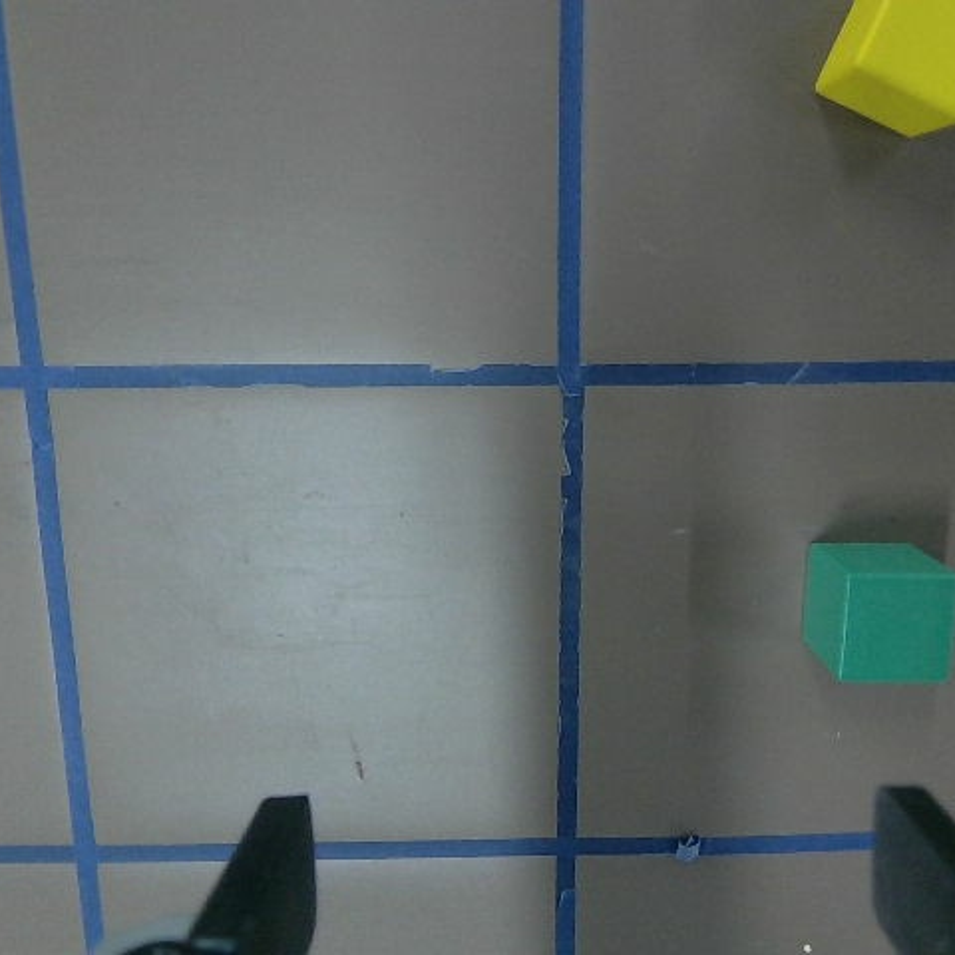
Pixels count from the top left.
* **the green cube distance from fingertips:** 0.271m.
